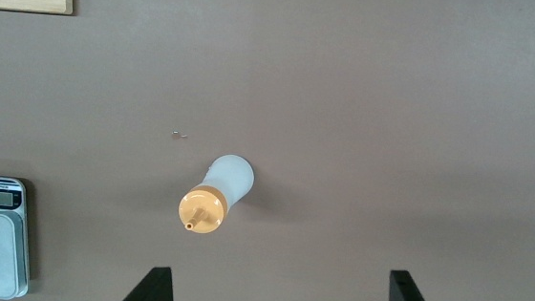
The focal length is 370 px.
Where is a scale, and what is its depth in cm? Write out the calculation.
Location: (13, 220)
Edges: (14, 179), (14, 297)
Apparent size = 297 - 179 = 118 px
Actual size ~ 19.3 cm
Distance from the camera = focal length * actual size / apparent size = 370 * 19.3 / 118 = 60.5 cm
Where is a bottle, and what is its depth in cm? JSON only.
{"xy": [204, 205], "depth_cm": 42.7}
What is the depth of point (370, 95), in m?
0.558
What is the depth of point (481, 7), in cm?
53.2
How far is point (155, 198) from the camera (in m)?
0.594
